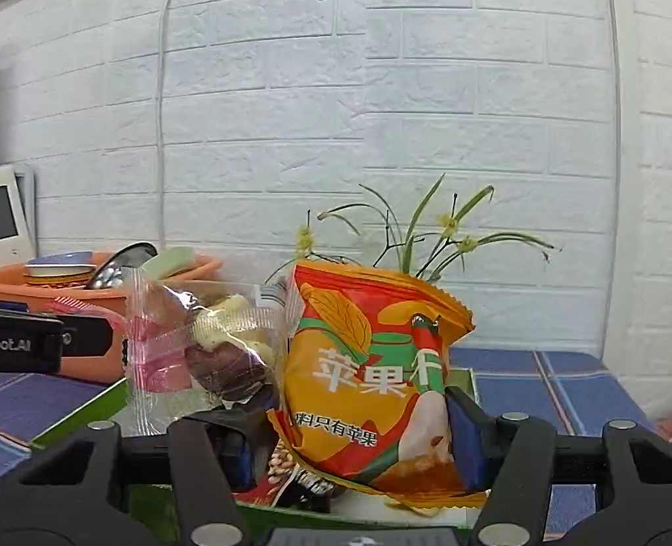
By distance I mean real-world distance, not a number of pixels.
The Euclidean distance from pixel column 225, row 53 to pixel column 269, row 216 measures 10.1 inches.
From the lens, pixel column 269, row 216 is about 27.5 inches away.
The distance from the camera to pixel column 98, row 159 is 29.4 inches.
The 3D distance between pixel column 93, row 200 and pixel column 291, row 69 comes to 15.9 inches.
